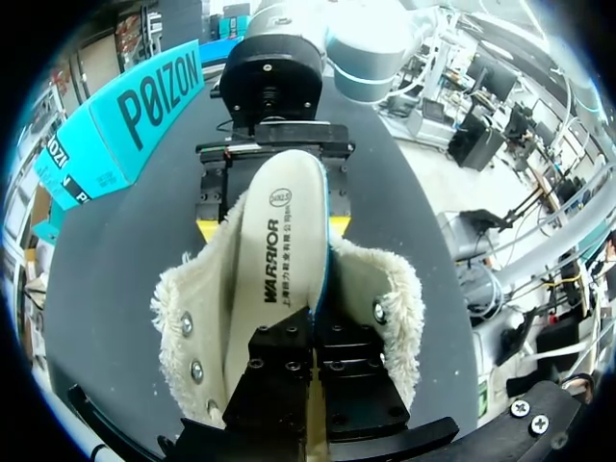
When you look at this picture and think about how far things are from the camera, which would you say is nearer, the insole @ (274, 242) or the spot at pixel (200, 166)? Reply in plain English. Of the insole @ (274, 242) and the spot at pixel (200, 166), nearest the camera position is the insole @ (274, 242).
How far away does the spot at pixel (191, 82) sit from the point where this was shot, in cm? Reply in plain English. The distance from the camera to the spot at pixel (191, 82) is 31.4 cm.
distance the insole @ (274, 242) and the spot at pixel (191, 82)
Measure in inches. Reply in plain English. The segment joining the insole @ (274, 242) and the spot at pixel (191, 82) has a length of 19.5 in.
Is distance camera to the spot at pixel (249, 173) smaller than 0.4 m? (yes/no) yes
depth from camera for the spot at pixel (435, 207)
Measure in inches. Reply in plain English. The depth of the spot at pixel (435, 207) is 48.9 in.
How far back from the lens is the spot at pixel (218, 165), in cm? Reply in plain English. The camera is separated from the spot at pixel (218, 165) by 15.0 cm.
